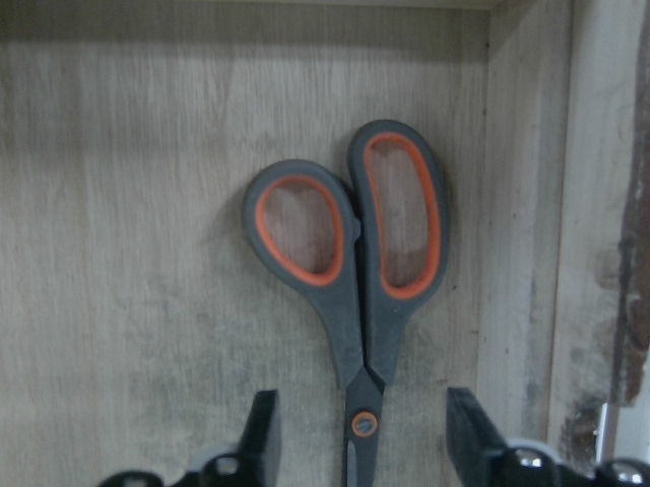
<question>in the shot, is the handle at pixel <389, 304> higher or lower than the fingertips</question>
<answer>higher</answer>
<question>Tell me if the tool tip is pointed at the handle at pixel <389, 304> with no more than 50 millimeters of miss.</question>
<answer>yes</answer>
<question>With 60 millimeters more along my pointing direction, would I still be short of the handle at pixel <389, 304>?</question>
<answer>no</answer>
